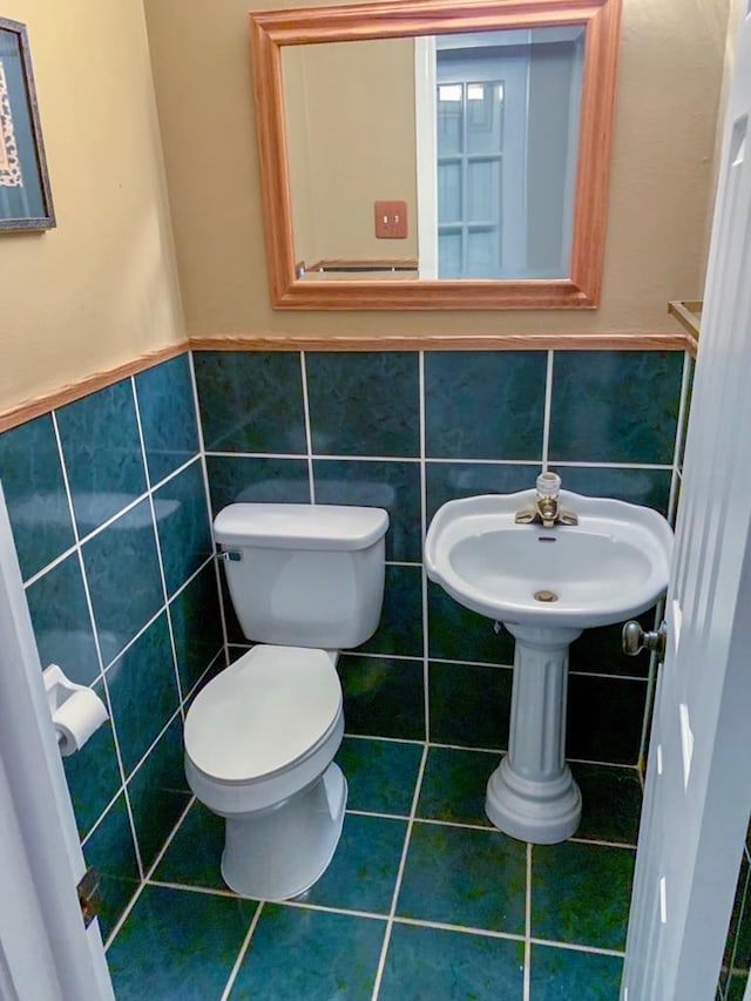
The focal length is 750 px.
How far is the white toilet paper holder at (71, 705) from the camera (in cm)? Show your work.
Edge pixels: (51, 664), (75, 753)
Physical size: about 16.6 cm
Apparent size = sqrt((75 - 51)^2 + (753 - 664)^2) = 92 px
Distance = focal length * physical size / apparent size = 750 * 16.6 / 92 = 135.3 cm
